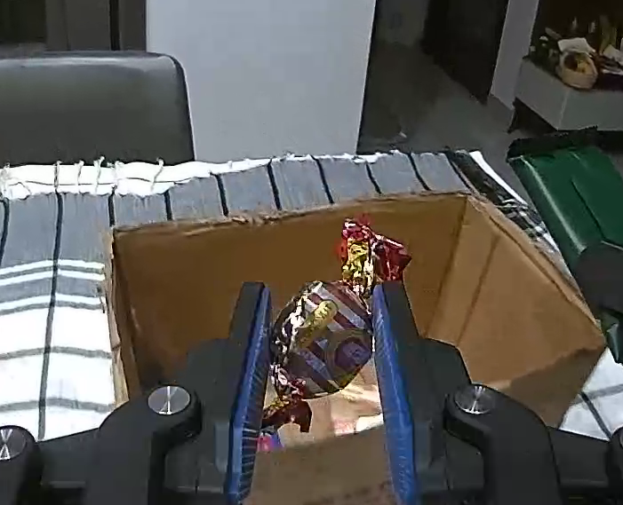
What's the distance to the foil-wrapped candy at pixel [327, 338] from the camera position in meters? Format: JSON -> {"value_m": 0.124}
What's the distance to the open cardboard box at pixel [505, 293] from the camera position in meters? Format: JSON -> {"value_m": 0.332}
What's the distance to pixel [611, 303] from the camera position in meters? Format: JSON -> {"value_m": 0.140}
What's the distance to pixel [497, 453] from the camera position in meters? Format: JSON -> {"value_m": 0.072}
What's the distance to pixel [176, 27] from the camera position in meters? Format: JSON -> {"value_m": 1.239}
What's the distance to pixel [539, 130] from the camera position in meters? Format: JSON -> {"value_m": 2.339}
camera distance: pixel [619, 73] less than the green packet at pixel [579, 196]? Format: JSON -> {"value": false}
